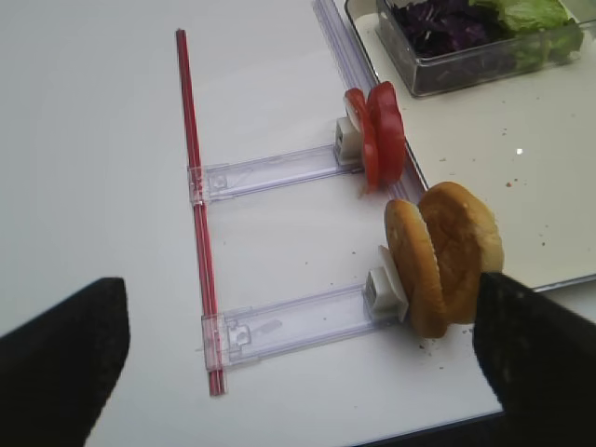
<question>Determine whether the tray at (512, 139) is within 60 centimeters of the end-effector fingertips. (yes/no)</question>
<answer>Yes.</answer>
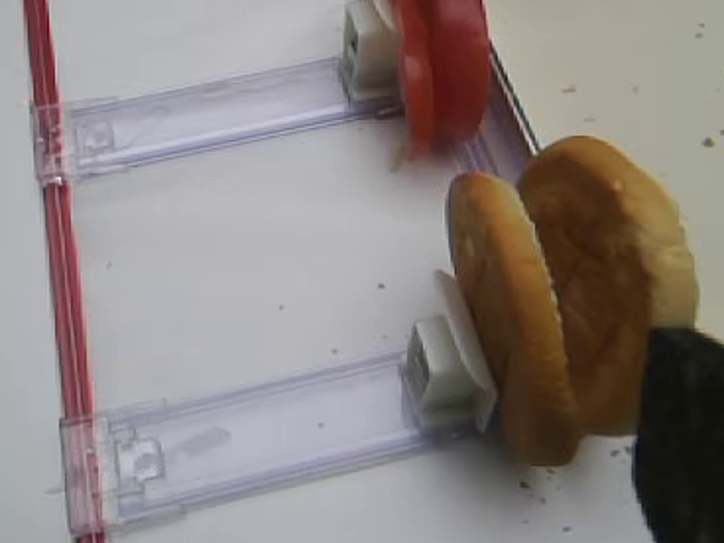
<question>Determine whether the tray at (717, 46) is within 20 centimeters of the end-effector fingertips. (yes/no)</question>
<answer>No.</answer>
